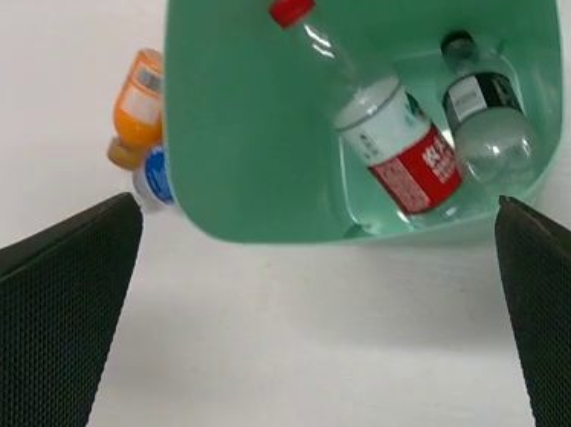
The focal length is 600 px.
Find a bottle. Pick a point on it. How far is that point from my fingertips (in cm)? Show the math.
Where the fingertips would meet: at (315, 210), depth ≈ 14.9 cm
Bottle: at (498, 145), depth ≈ 42.0 cm
Ahead = object depth - fingertip depth = 42.0 - 14.9 = 27.1 cm
Right of the fingertips ≈ 11.7 cm
Down from the fingertips ≈ -1.5 cm
Total distance = √(ahead² + right² + down²) = √(27.1² + 11.7² + (-1.5)²) = 29.6 cm
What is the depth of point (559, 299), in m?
0.11
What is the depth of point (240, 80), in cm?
39.1
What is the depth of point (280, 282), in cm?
55.6
